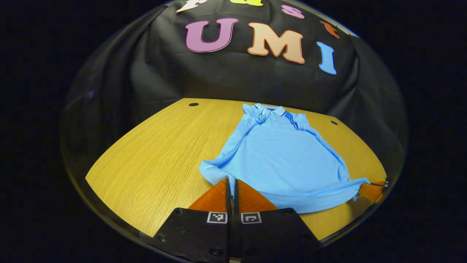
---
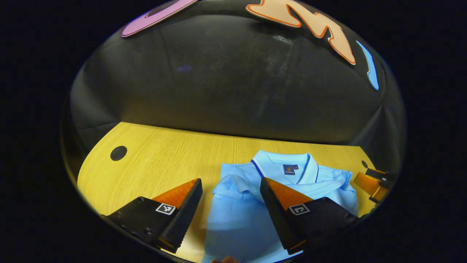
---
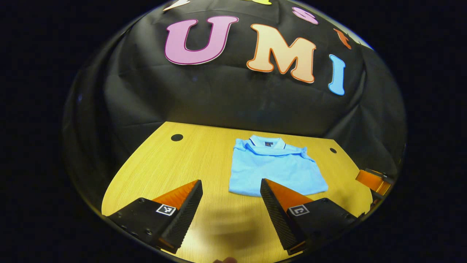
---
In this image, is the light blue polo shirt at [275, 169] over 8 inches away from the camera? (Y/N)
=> Y
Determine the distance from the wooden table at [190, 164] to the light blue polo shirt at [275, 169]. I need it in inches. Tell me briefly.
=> Roughly 11 inches in a straight line.
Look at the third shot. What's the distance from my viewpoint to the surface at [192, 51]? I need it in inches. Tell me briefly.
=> 13 inches, roughly.
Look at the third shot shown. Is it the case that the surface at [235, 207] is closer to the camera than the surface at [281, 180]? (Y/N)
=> Y
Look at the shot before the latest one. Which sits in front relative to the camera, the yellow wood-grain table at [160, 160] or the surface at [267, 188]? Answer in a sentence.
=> It's the surface at [267, 188].
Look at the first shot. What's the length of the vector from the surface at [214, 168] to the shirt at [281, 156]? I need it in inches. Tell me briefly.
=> Just about 7 inches.
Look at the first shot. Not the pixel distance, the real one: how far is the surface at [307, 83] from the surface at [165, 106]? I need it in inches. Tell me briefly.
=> roughly 34 inches
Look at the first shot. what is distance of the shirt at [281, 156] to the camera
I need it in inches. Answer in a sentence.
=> The depth is 10 inches.
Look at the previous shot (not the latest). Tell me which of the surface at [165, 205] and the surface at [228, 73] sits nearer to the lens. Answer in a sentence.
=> The surface at [165, 205] is the nearer one.
